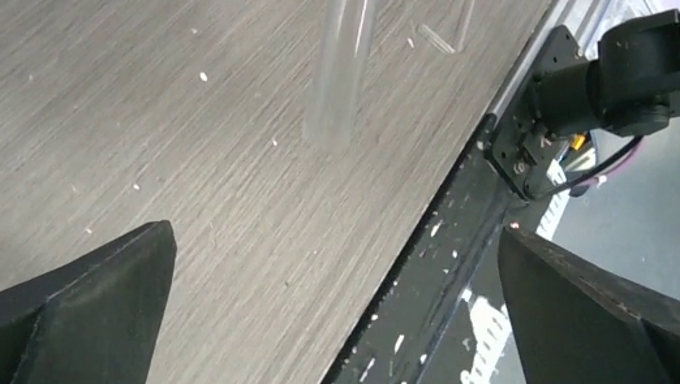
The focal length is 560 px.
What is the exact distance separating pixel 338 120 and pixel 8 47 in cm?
20.9

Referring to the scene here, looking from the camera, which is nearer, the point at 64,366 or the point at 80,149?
the point at 64,366

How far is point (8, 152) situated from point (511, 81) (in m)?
0.419

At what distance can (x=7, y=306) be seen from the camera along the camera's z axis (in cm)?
8.8

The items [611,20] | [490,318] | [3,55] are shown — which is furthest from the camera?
[611,20]

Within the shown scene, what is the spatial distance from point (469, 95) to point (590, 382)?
42.0 centimetres

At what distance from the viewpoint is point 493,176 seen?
49.5cm

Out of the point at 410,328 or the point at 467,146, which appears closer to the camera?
the point at 410,328

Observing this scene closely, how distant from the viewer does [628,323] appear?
0.272ft

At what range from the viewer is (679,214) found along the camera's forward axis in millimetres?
694

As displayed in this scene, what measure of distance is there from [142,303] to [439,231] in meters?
0.349

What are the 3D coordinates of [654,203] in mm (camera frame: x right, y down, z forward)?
(373, 14, 662)

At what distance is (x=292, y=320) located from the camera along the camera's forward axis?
368 millimetres

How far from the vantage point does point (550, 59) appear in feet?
1.819

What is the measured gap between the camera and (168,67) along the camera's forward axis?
0.335 m

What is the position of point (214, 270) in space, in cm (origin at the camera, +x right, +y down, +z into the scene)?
(-7.5, 4.6, 34.0)

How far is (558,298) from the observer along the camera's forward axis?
4.26 inches

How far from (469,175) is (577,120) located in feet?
0.381

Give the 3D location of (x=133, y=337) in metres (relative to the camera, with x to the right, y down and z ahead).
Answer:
(-0.044, 0.031, 0.121)

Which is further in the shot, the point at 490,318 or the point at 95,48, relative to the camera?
the point at 490,318

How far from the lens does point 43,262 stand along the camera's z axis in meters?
0.288

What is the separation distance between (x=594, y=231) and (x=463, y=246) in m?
0.200

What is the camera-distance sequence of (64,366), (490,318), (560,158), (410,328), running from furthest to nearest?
(560,158), (490,318), (410,328), (64,366)
